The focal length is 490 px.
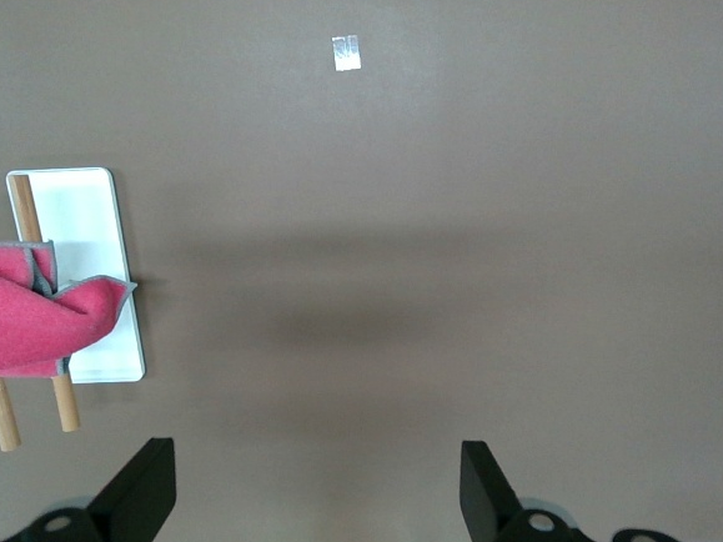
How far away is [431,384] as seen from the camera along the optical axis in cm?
56.6

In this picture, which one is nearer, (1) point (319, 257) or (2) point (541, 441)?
(1) point (319, 257)

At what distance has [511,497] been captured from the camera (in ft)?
0.387

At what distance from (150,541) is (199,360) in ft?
1.455

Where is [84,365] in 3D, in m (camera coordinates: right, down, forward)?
(-0.317, 0.108, 0.543)

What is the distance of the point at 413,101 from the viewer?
0.483 metres

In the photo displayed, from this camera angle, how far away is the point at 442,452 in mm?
590

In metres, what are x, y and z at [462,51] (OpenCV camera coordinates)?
(0.099, -0.215, 0.472)

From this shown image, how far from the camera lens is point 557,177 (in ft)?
1.661

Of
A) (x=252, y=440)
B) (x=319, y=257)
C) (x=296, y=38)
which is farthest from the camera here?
(x=252, y=440)

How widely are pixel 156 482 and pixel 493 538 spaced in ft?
0.301

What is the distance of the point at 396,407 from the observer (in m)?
0.573

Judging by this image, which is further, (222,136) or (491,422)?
(491,422)

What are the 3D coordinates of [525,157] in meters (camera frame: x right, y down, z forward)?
(0.169, -0.117, 0.500)

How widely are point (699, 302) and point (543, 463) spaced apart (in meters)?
0.259

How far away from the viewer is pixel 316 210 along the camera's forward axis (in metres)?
0.510

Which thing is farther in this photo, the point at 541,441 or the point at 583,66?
the point at 541,441

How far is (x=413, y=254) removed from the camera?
0.525m

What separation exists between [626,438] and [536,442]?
10.9 cm

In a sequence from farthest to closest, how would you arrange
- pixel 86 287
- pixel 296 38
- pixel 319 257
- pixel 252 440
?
1. pixel 252 440
2. pixel 319 257
3. pixel 296 38
4. pixel 86 287

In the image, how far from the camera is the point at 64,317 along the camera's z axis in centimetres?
39.2

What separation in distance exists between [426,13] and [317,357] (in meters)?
0.376

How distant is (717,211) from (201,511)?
69.3 centimetres
